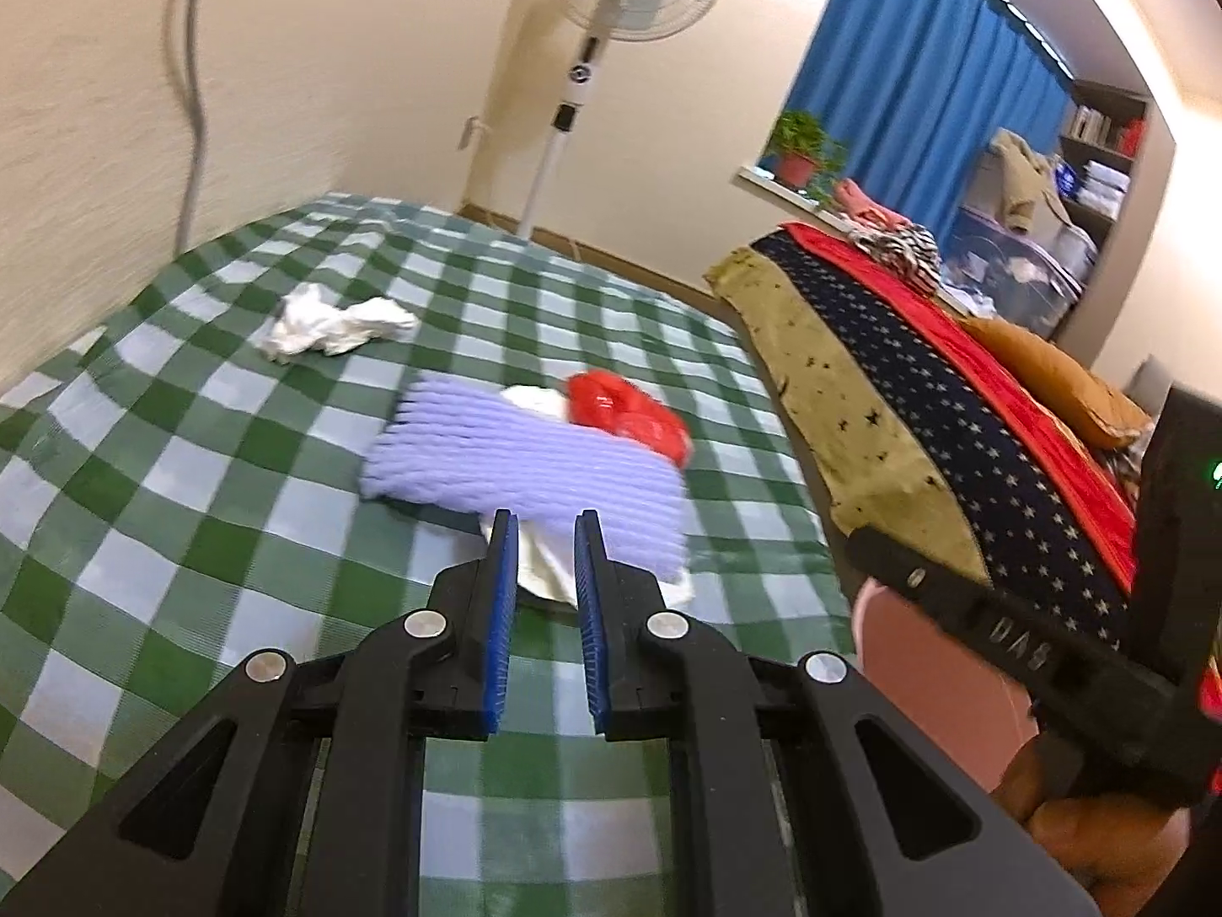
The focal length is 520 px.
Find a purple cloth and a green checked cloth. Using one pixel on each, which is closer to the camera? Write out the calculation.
Purple cloth: at (461, 448), depth ≈ 22.3 cm
Green checked cloth: at (152, 513), depth ≈ 15.6 cm
Depths: 15.6 < 22.3
Closer to the camera: green checked cloth
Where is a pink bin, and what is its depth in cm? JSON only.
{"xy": [943, 688], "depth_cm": 29.7}
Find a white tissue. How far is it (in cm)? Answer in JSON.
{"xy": [306, 323], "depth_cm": 26.1}
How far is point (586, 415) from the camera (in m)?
0.288
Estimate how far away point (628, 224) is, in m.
1.486
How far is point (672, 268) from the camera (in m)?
1.563
